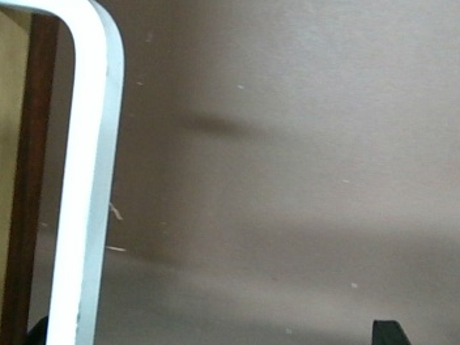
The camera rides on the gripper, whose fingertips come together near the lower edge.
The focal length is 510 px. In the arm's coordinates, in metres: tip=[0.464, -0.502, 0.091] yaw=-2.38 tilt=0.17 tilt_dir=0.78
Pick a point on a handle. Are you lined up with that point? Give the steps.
Handle: at (99, 54)
Where the gripper would land: (269, 243)
Gap right in the picture ≈ -0.013 m
Gap up in the picture ≈ 0.086 m
Picture right, in the arm's axes = (cos(yaw), sin(yaw)) = (cos(-2.38), sin(-2.38)) = (-0.724, -0.690)
Picture up, in the arm's axes = (-sin(yaw), cos(yaw)) = (0.690, -0.724)
Move = gap right · picture right + gap up · picture up = -0.013 · (-0.724, -0.690) + 0.086 · (0.690, -0.724) = (0.069, -0.053) m
New position = tip + move = (0.464, -0.502) + (0.069, -0.053) = (0.533, -0.555) m
Distance to move = √(0.069² + (-0.053)²) = 0.087 m
Lined up (within 0.02 m)? 0.087 ≥ 0.02, so no
